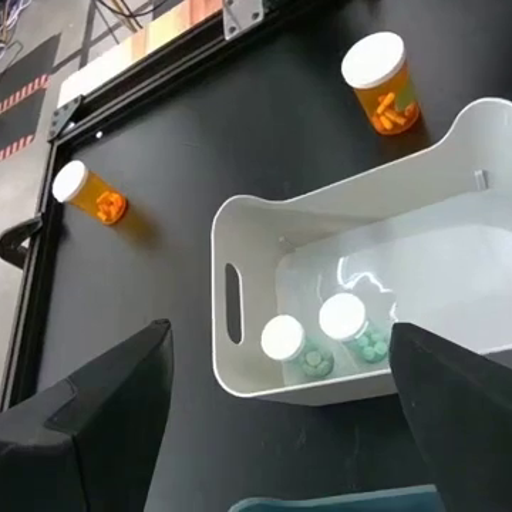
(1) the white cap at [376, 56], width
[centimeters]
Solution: 4.4 centimeters
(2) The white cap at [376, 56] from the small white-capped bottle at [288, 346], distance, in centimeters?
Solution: 21.3 centimeters
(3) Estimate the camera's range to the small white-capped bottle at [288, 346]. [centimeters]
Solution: 26.9 centimeters
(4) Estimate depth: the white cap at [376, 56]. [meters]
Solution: 0.323 meters
